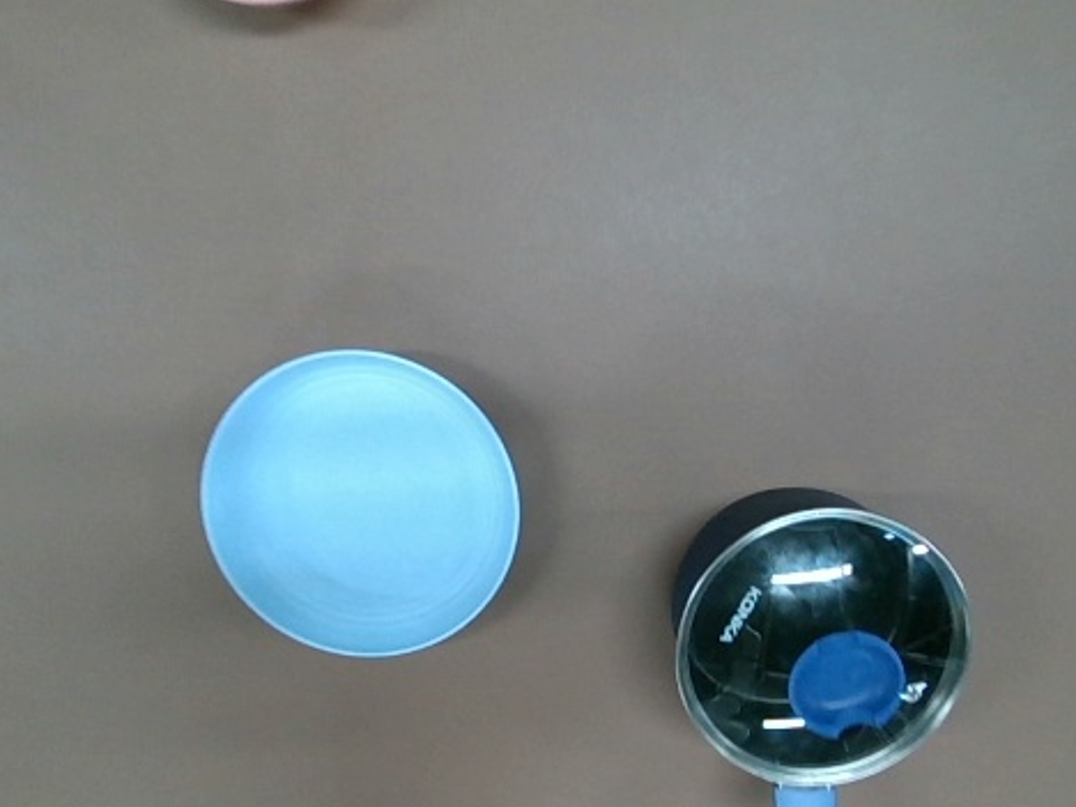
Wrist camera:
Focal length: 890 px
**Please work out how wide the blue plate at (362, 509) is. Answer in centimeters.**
Approximately 19.9 centimeters.

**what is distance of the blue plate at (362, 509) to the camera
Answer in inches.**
I'd say 23.0 inches.

